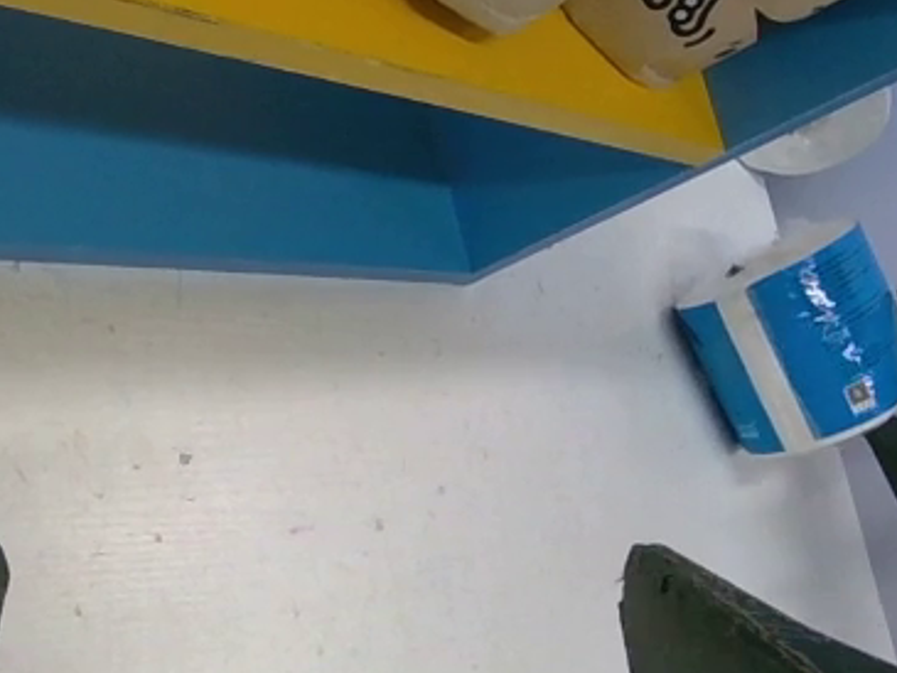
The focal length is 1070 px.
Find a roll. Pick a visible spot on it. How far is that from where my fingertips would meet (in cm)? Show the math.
Where the fingertips would meet: pixel (306, 561), depth ≈ 14.9 cm
Roll: pixel (807, 354), depth ≈ 58.6 cm
Forward = object depth − fingertip depth = 58.6 − 14.9 = 43.7 cm
Right of the fingertips ≈ 26.2 cm
Down from the fingertips ≈ -6.4 cm
Straight-line distance = √(forward² + right² + down²) = √(43.7² + 26.2² + (-6.4)²) = 51.4 cm
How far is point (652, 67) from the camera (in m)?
0.36
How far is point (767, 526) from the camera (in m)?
0.66
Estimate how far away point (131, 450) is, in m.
0.36
